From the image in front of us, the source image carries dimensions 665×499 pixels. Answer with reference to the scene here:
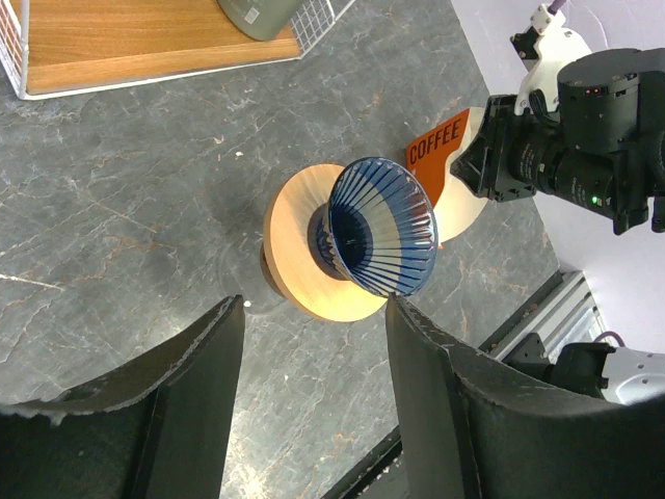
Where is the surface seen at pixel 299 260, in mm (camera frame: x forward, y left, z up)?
(314, 23, -8)

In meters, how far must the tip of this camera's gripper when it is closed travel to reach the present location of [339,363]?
0.358

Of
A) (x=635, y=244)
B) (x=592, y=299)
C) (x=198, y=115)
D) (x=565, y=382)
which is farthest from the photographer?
(x=592, y=299)

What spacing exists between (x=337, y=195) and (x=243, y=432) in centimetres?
25.0

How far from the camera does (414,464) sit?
112mm

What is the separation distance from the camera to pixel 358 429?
0.490 metres

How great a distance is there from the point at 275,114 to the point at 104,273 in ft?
0.826

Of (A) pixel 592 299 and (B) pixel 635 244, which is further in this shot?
(A) pixel 592 299

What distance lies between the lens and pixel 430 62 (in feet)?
2.259

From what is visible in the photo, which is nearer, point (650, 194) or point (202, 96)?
point (650, 194)

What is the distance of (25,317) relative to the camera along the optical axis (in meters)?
0.333

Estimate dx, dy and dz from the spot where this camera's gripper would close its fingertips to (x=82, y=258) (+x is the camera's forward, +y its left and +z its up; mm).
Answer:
(215, 201, 12)

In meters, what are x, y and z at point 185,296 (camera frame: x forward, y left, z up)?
(0.408, 0.135, -0.043)

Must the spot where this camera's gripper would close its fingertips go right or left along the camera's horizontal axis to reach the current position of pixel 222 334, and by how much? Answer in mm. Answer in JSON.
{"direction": "left", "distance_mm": 22}

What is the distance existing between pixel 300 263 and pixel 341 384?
223mm

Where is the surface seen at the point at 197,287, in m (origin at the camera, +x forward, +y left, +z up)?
(0.416, 0.126, -0.035)

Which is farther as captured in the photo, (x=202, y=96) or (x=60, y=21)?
(x=202, y=96)

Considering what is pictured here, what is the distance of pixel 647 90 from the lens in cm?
29.6

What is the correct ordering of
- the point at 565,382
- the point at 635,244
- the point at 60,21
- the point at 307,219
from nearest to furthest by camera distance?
the point at 307,219 → the point at 60,21 → the point at 565,382 → the point at 635,244

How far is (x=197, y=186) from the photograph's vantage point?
434mm

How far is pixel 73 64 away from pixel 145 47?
7.0 cm

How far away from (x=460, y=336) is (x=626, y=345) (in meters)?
0.427

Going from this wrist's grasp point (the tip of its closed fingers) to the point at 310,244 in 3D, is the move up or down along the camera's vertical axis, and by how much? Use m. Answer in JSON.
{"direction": "up", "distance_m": 0.022}

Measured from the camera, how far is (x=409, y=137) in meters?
0.627

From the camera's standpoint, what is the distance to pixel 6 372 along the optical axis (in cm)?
32.1

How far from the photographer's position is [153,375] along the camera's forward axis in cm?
8.1

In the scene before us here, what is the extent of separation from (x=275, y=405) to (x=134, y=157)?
271mm
